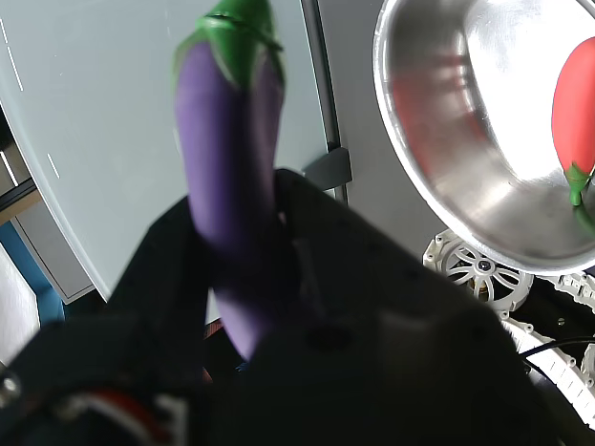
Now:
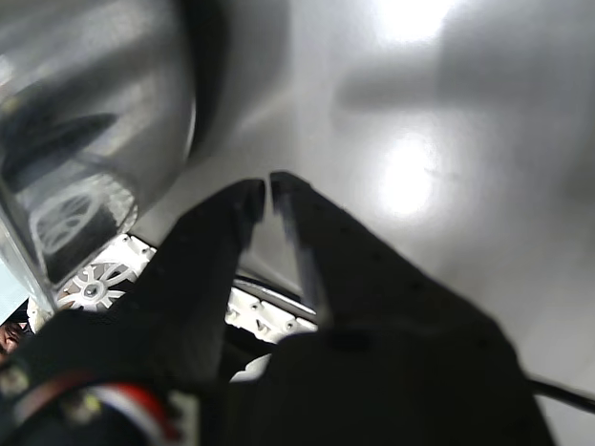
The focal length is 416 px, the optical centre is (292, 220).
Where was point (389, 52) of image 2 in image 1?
out of view
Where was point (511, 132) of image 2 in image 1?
out of view
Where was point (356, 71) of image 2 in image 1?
out of view
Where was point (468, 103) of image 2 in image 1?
out of view
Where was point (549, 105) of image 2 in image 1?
out of view
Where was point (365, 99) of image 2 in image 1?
out of view
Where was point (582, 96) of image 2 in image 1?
out of view
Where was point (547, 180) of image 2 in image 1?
out of view
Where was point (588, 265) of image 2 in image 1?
out of view
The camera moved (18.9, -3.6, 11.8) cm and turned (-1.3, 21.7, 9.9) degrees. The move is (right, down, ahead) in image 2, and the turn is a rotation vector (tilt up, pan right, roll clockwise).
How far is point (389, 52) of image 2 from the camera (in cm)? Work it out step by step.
Match in image 1: out of view, so can't triangulate
Estimated depth: about 11.4 cm
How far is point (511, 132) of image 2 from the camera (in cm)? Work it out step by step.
Match in image 1: out of view, so can't triangulate
Estimated depth: about 10.7 cm
